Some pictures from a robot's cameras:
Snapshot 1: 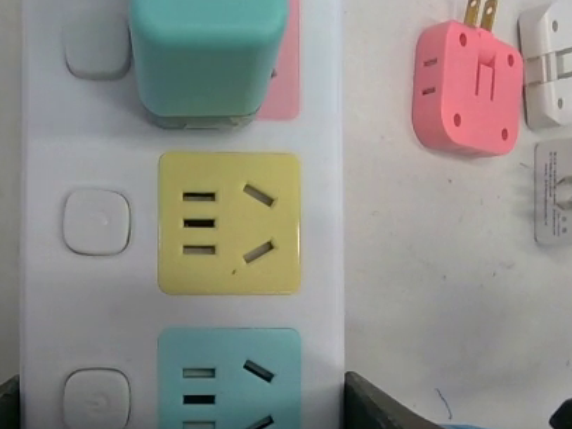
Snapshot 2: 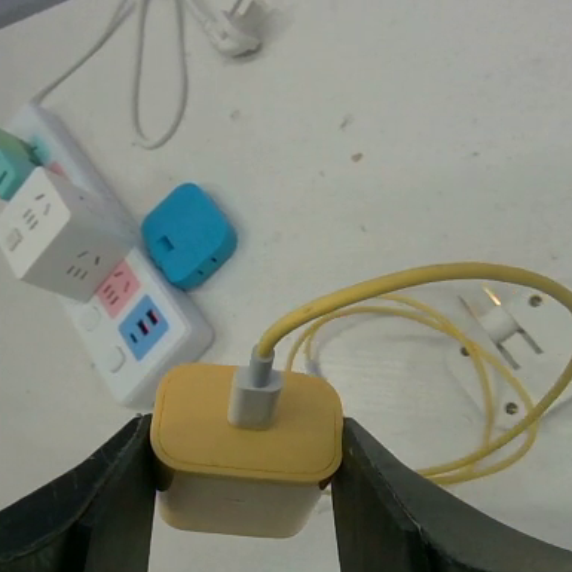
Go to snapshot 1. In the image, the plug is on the right.
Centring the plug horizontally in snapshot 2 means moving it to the right.
